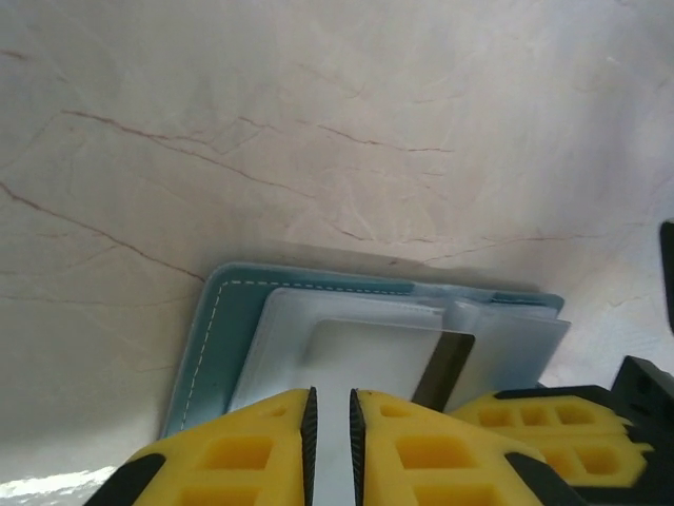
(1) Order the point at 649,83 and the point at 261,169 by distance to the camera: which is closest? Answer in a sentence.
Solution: The nearer one is the point at 261,169.
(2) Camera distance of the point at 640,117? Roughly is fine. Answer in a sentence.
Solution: It's roughly 17 centimeters from the lens.
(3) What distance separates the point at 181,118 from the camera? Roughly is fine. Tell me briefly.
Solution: 7 centimeters, roughly.
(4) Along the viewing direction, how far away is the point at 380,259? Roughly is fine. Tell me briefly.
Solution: 11 centimeters from the camera.
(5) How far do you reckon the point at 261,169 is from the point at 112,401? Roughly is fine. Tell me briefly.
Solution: Around 6 centimeters.
